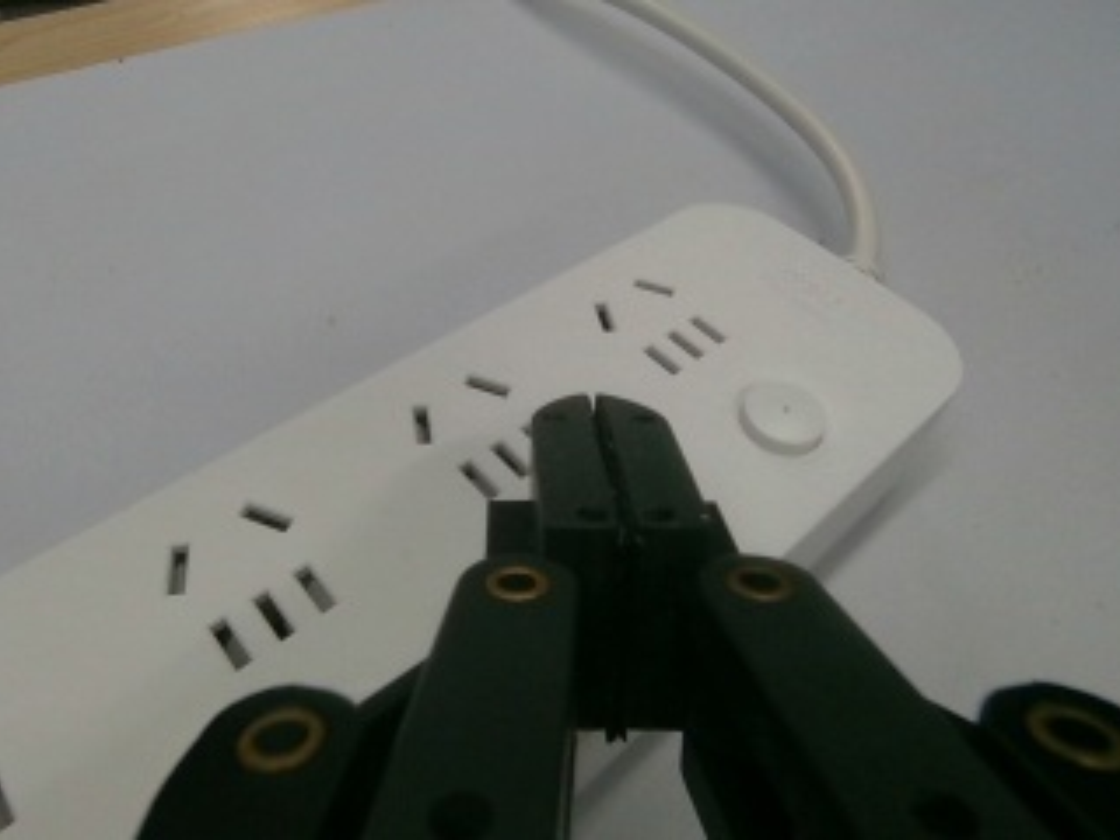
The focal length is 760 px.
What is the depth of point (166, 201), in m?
0.202
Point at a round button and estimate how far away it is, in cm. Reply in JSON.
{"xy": [778, 407], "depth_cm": 12.8}
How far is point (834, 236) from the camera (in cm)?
21.1
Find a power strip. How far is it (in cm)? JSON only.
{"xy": [5, 722], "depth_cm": 9.1}
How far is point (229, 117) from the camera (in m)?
0.228
